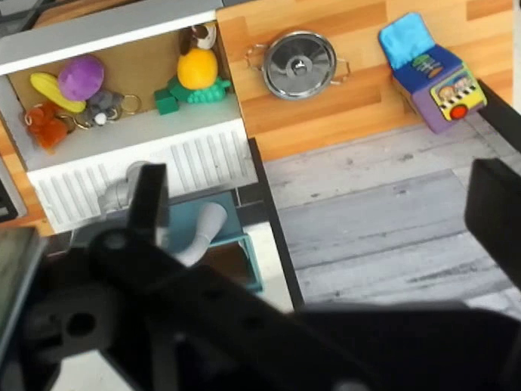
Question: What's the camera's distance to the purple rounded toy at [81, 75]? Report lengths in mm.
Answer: It's roughly 808 millimetres from the lens.

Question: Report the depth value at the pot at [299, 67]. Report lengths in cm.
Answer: I'd estimate 73.0 centimetres.

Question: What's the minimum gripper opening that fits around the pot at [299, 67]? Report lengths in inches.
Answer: It measures about 3.9 inches.

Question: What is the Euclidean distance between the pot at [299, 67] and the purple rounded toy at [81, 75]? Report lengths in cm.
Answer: They're about 31.9 centimetres apart.

